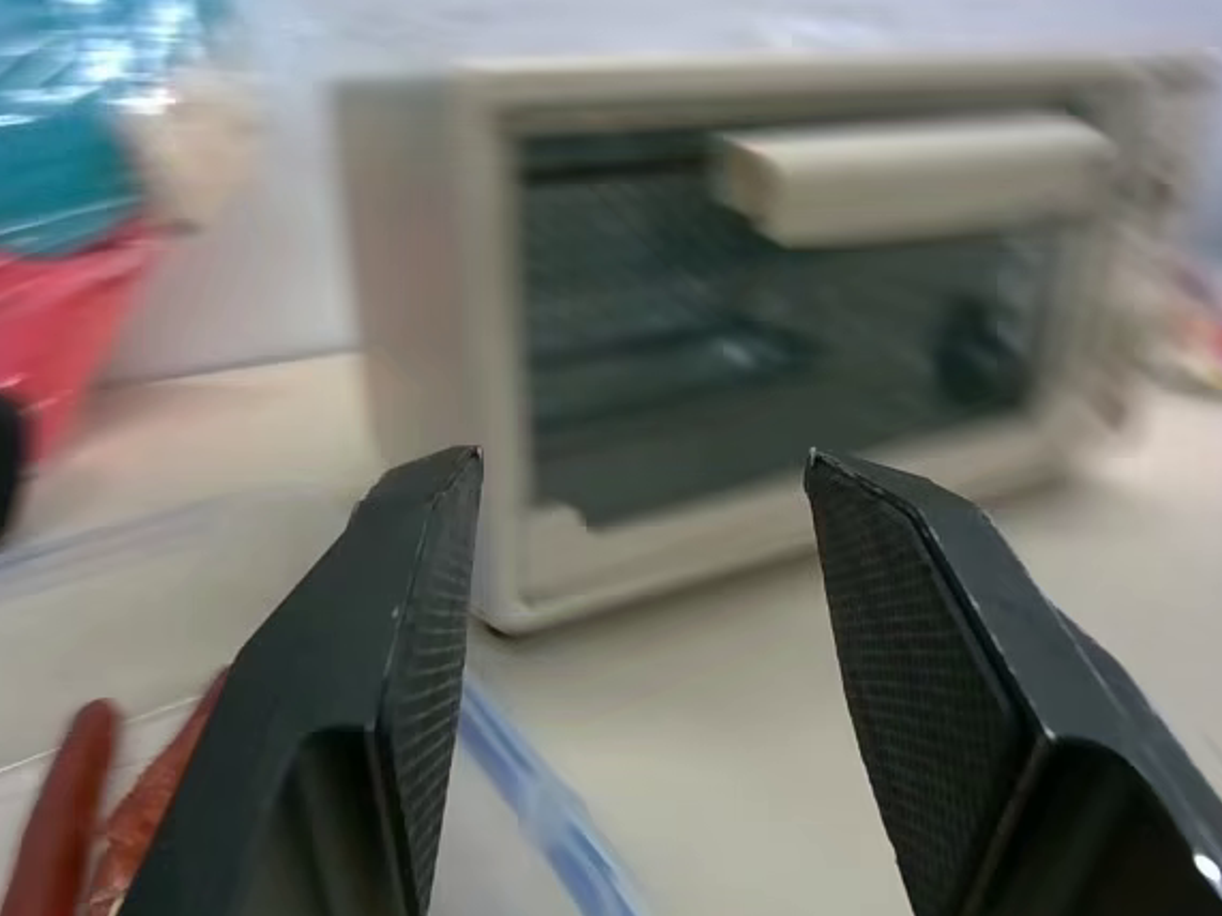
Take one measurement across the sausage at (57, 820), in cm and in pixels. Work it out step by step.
True size ~ 1.7 cm
Edges: (33, 813), (95, 832)
Apparent size = sqrt((95 - 33)**2 + (832 - 813)**2) = 65 px
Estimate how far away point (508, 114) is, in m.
0.232
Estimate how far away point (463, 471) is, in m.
0.092
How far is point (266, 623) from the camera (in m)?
0.065
